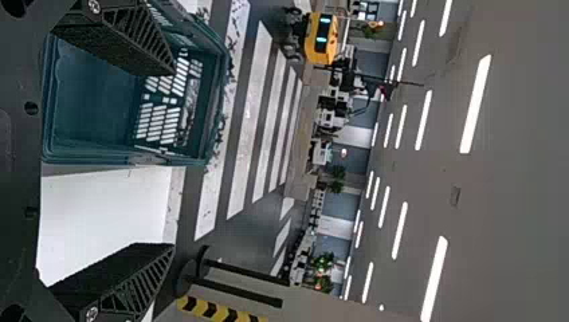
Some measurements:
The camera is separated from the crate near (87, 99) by 42.7 cm.
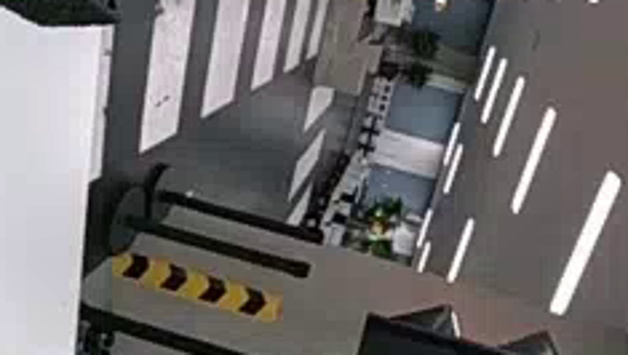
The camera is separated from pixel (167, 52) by 267.7 cm.
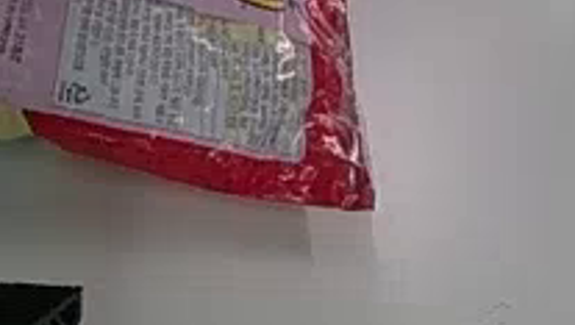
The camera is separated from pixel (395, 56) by 36.2 cm.
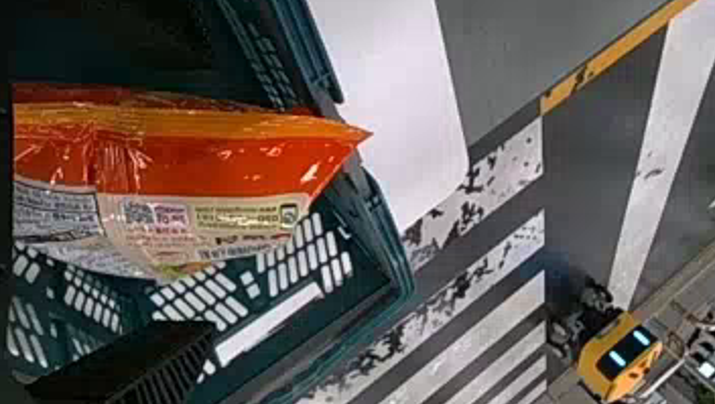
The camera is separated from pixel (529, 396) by 515.1 cm.
